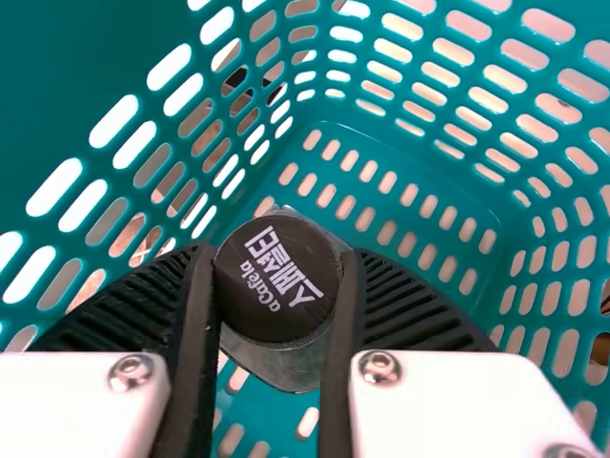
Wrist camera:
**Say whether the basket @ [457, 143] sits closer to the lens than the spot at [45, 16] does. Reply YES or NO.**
NO

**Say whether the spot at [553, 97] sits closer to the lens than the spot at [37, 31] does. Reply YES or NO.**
NO

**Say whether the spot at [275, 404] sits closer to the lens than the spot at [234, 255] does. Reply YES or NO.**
NO

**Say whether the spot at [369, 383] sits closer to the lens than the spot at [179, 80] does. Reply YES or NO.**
YES

